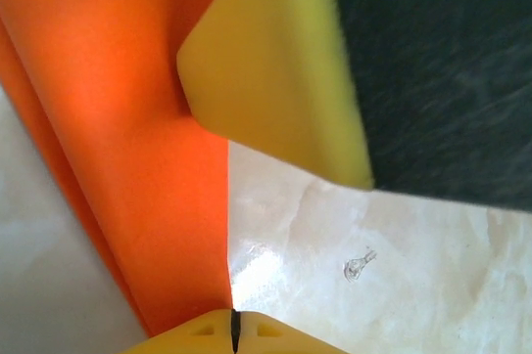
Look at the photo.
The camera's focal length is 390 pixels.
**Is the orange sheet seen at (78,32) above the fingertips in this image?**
Yes.

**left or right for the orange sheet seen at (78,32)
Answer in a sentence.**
Pretty sure it's left.

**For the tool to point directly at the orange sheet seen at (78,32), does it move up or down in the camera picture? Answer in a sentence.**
Move up in the image.

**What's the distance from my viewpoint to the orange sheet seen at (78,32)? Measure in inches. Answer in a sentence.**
That's 2.8in.

